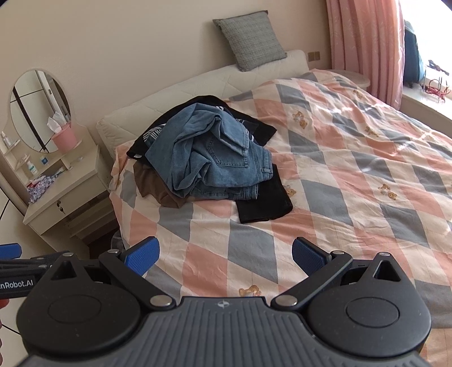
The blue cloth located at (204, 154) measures 0.39 m across.
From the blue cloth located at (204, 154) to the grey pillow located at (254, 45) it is 0.90 m.
